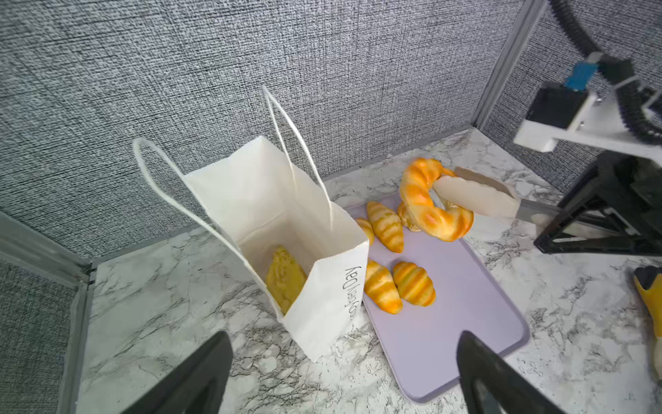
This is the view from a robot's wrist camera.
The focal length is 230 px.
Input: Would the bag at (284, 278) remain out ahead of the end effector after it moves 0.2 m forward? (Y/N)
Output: Y
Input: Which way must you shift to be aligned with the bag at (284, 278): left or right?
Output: Easy: left.
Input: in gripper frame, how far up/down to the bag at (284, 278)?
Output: Move the gripper 0.208 m down.
